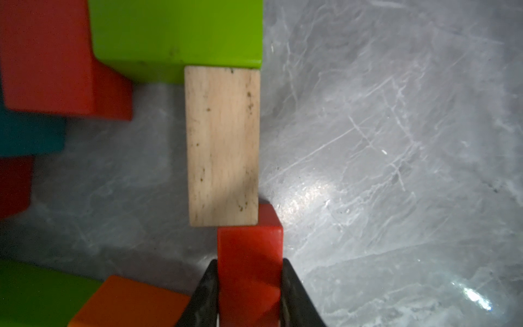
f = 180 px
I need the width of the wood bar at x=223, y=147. Roughly 2.9cm
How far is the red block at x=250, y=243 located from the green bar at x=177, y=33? Roughly 8.1cm
